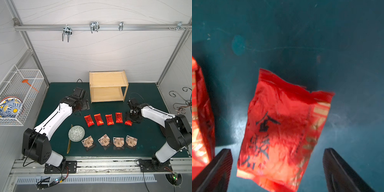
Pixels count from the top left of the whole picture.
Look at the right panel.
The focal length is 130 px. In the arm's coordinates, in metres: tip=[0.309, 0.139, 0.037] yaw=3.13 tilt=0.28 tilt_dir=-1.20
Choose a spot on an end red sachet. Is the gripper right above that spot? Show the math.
End red sachet: at (283, 131)
Going straight down, the gripper lands at: (275, 157)
Gap right in the image ~ 0.007 m
Gap up in the image ~ 0.023 m
Image right, in the arm's axes = (cos(yaw), sin(yaw)) = (cos(3.13), sin(3.13)) = (-1.000, 0.012)
Image up, in the arm's axes = (-sin(yaw), cos(yaw)) = (-0.012, -1.000)
Move = gap right * image right + gap up * image up = 0.007 * (-1.000, 0.012) + 0.023 * (-0.012, -1.000) = (-0.007, -0.023) m
Target = tip + move = (0.309, 0.139) + (-0.007, -0.023) = (0.302, 0.116) m
Length of the move = sqrt((-0.007)**2 + (-0.023)**2) = 0.024 m
Lined up (within 0.02 m)? 0.024 >= 0.02, so no
